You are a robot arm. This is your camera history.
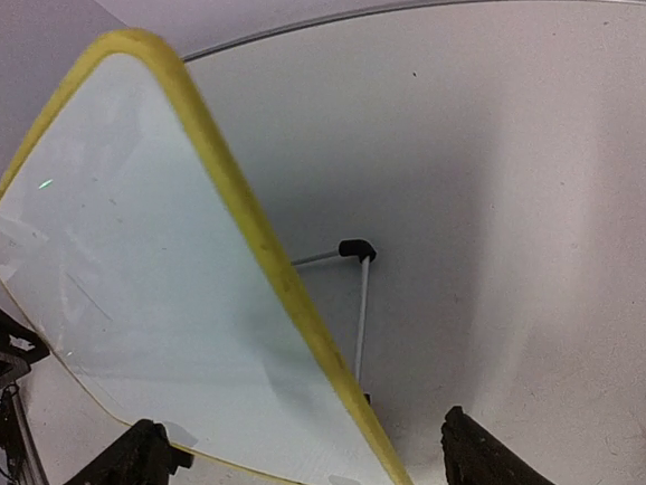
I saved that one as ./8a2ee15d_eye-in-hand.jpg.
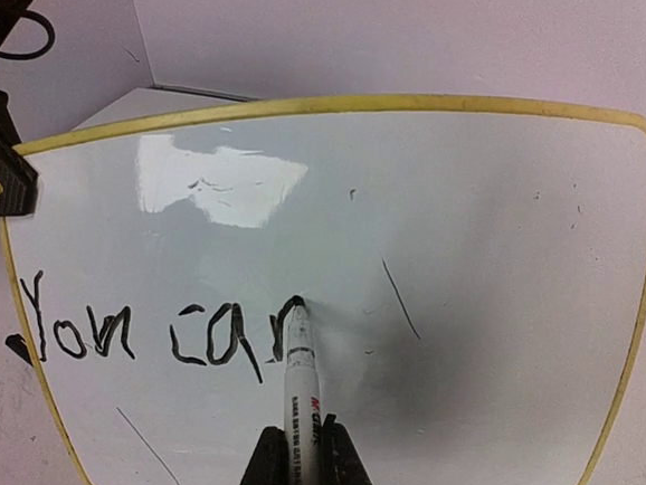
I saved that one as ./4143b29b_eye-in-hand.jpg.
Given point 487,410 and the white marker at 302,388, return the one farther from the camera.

Point 487,410

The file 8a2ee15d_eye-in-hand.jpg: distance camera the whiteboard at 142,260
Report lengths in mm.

116 millimeters

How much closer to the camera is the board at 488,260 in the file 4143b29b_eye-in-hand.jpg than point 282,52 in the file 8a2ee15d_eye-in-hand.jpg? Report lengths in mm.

314 millimeters

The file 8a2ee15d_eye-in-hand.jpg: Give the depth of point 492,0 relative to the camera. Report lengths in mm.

288 millimeters

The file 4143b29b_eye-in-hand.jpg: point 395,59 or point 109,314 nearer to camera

Point 109,314

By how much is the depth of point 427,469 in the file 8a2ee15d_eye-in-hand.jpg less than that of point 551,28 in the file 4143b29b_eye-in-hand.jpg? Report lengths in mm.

157 millimeters

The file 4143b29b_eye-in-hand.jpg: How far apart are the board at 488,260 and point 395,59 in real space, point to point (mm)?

423 millimeters

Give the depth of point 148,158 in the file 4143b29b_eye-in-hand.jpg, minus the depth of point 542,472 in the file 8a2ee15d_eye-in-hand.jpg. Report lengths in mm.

-22 millimeters

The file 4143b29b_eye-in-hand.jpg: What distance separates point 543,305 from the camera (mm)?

126 millimeters

